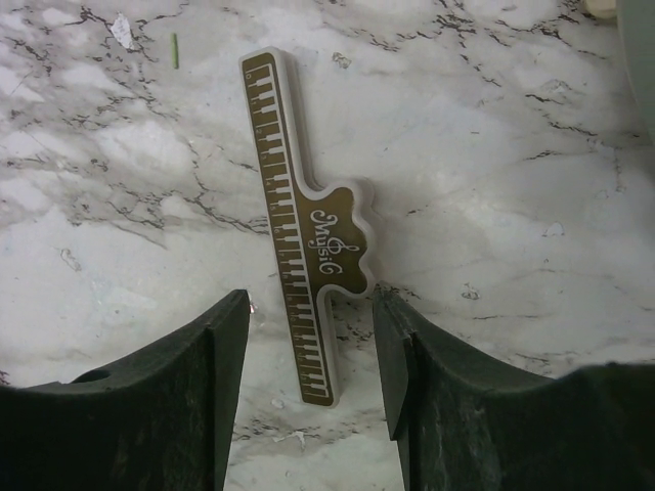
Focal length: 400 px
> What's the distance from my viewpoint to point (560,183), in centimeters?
The depth is 15.3 cm.
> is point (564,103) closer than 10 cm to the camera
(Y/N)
N
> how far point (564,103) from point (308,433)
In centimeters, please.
It comes to 17.6 cm.
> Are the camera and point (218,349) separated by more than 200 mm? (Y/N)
N
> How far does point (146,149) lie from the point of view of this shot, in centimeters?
Point (146,149) sits about 17.1 cm away.
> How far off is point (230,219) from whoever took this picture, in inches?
About 6.8 in from the camera.
